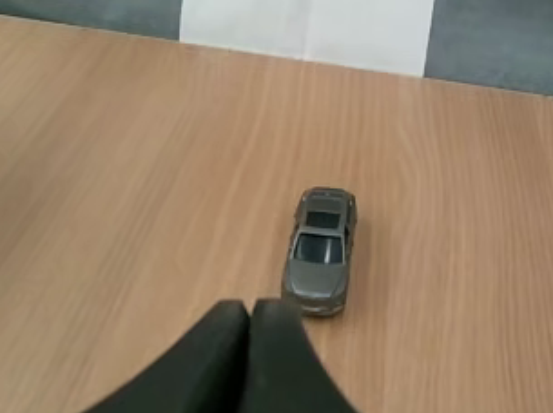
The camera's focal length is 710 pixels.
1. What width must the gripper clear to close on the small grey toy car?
about 2.5 cm
